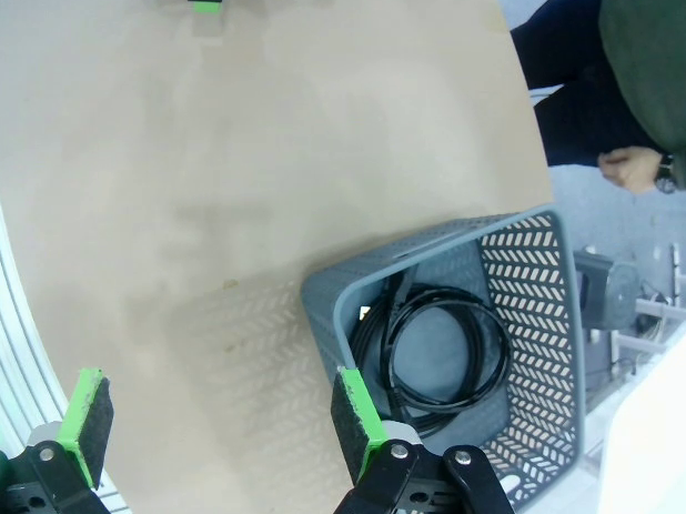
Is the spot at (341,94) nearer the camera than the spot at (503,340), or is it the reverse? spot at (341,94)
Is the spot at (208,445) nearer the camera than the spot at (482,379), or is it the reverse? spot at (208,445)
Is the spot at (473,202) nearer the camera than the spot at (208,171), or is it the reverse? spot at (208,171)
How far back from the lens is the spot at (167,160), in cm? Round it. 32
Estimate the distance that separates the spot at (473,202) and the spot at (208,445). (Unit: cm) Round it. 38
